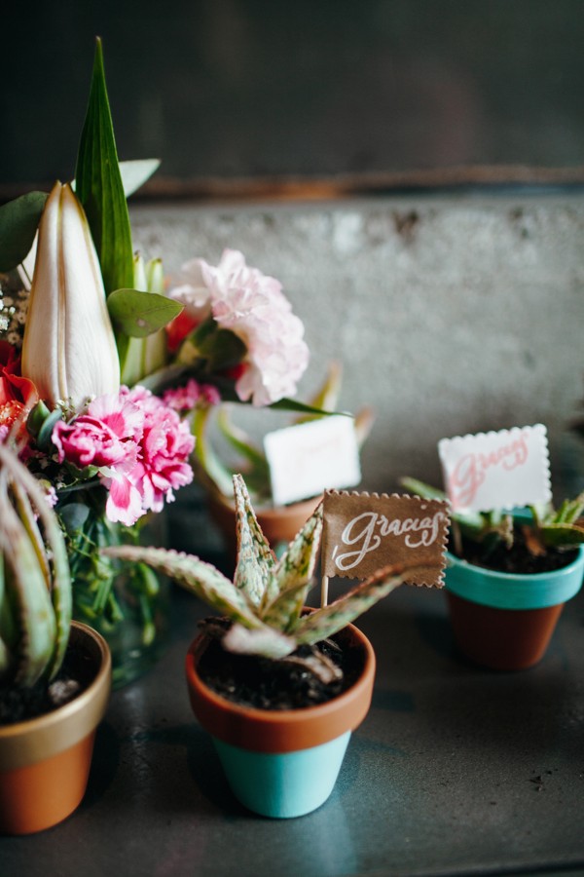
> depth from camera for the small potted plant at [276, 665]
39.1 centimeters
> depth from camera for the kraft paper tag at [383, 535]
41.5 centimeters
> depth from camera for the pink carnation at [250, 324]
43.7 centimeters
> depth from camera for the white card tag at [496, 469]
48.3 centimeters
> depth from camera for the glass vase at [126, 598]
48.2 centimeters
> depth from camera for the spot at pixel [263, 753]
37.7 centimeters
